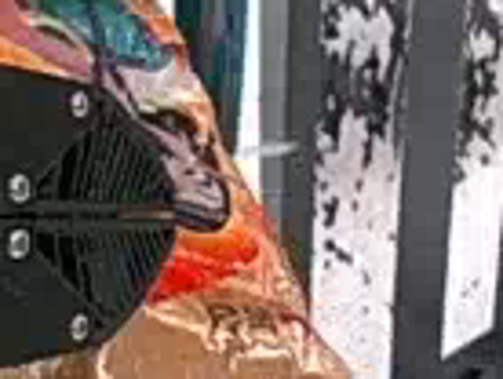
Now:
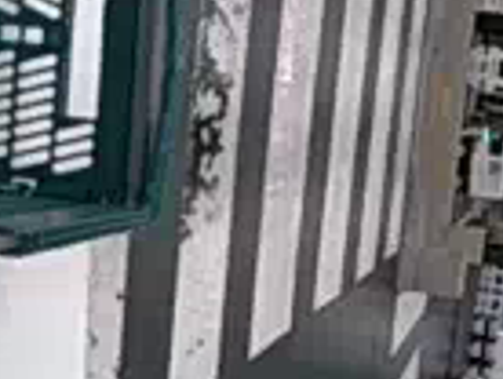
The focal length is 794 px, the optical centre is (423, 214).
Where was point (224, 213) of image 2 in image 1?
[500, 155]
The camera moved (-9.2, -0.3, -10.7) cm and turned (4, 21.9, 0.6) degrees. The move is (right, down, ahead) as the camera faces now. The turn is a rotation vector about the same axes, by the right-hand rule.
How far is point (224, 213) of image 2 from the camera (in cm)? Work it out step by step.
Match in image 1: (500, 155)
Lens distortion: small
Without the rotation = (500, 155) rotated by (-4, -21.9, -0.6) degrees = (190, 211)
Disparity in x = 190 - 224 = -34 px
Pixels from centre = 190 - 423 = -233 px
Depth = (focal length × move right - pixels from centre × move ahead) / disparity = (794 × (-9.2) - (-233) × (-10.7)) / (-34) = (-7304.8 - 2493.1) / (-34) = -9797.9 / (-34) = 288.2 cm
